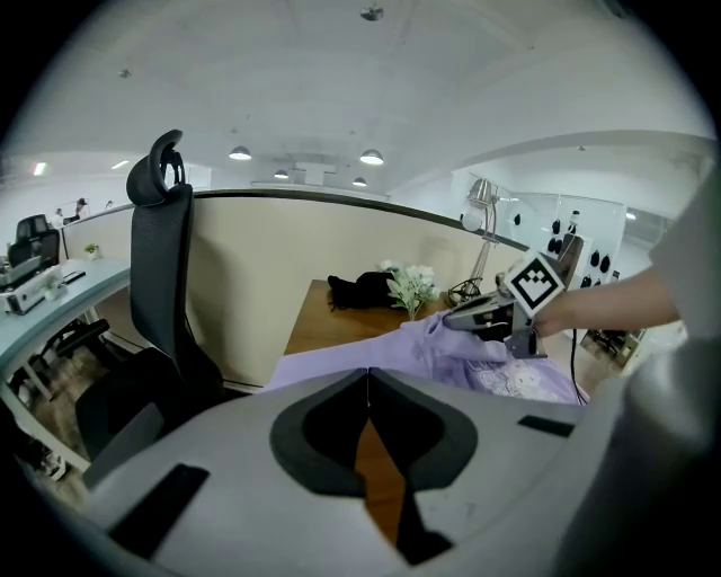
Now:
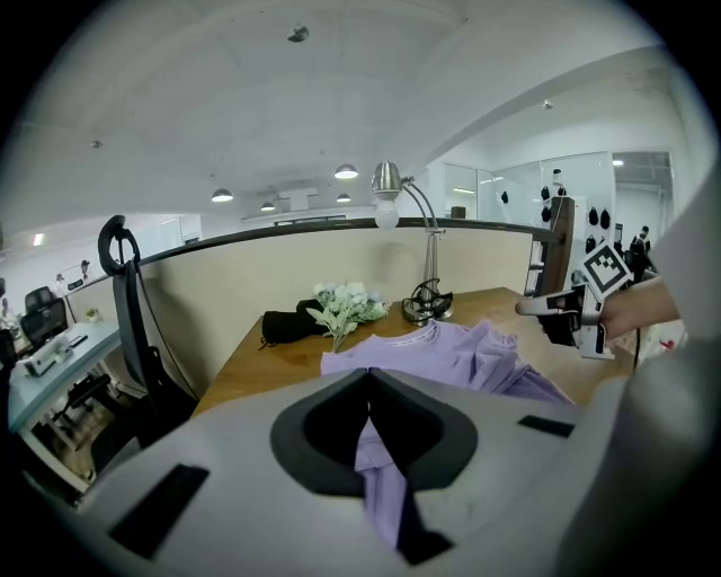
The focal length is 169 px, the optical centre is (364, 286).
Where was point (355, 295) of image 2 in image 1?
[424, 277]
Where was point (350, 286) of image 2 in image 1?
[421, 268]
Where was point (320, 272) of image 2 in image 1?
[383, 250]
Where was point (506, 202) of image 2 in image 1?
[517, 223]
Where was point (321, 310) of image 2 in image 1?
[398, 283]
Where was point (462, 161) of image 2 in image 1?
[486, 175]
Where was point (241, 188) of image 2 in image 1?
[259, 151]
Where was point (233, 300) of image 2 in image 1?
[285, 258]
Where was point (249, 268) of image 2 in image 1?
[314, 230]
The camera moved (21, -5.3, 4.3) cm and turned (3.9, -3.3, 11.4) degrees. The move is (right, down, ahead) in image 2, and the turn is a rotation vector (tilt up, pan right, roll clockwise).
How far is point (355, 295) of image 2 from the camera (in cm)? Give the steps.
In image 1: (424, 277)
Lens distortion: small
Corrected for the turn = (424, 277) rotated by (-3.9, 3.3, -11.4) degrees = (433, 275)
Shift in x = 433 - 355 = 78 px
Pixels from centre = 433 - 364 = 69 px
Depth = (focal length × move right - pixels from centre × move ahead) / shift = (169 × 21 - 69 × 4.3) / 78 = (3549 - 296.7) / 78 = 3252.3 / 78 = 41.7 cm
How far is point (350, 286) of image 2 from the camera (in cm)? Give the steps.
In image 1: (421, 268)
Lens distortion: small
Corrected for the turn = (421, 268) rotated by (-3.9, 3.3, -11.4) degrees = (428, 267)
Shift in x = 428 - 350 = 78 px
Pixels from centre = 428 - 364 = 64 px
Depth = (focal length × move right - pixels from centre × move ahead) / shift = (169 × 21 - 64 × 4.3) / 78 = (3549 - 275.2) / 78 = 3273.8 / 78 = 42.0 cm
